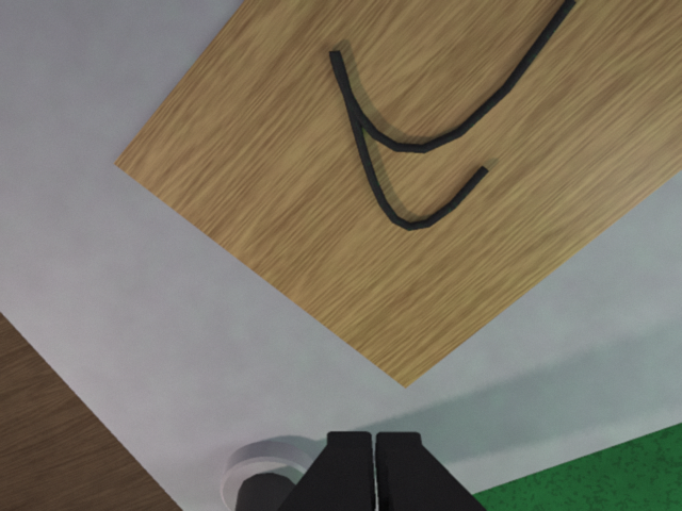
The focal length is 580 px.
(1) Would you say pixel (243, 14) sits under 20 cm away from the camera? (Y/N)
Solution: N.
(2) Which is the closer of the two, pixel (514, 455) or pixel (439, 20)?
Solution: pixel (439, 20)
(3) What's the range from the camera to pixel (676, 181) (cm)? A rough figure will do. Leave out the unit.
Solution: 42
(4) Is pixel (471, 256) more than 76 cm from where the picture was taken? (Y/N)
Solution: N.
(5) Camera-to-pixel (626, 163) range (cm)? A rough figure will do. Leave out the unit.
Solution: 41
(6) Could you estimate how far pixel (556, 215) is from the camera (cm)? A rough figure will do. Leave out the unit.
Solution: 43
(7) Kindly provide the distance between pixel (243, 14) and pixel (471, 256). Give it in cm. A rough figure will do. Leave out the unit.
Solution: 24
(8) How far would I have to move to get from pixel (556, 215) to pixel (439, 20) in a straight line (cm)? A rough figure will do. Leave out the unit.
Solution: 17
